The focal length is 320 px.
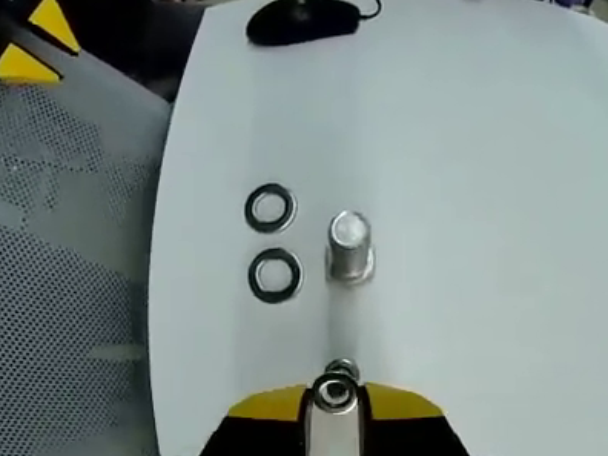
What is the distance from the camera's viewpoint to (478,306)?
0.177 metres

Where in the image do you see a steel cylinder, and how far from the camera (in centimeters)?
(349,246), 13.5 centimeters

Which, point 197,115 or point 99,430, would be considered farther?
point 197,115

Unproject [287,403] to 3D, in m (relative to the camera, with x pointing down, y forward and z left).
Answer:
(0.054, 0.090, 0.006)

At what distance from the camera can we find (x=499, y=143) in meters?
0.212

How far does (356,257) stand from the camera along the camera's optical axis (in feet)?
0.489

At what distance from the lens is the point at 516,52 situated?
24.3 centimetres

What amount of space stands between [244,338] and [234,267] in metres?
0.047

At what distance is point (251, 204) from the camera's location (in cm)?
22.3

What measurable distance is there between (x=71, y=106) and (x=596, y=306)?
0.419 metres

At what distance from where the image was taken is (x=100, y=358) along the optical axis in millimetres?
196

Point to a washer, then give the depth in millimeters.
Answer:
(338, 390), 121 millimeters

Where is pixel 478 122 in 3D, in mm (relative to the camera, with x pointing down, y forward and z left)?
(-86, 221, -136)

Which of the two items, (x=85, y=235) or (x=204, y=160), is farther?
(x=204, y=160)

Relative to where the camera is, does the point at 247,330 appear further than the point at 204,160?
No

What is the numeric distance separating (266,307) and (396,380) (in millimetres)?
92

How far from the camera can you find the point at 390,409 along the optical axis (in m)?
0.085

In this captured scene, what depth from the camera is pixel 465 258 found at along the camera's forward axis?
7.42 inches

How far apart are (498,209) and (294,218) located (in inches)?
5.56
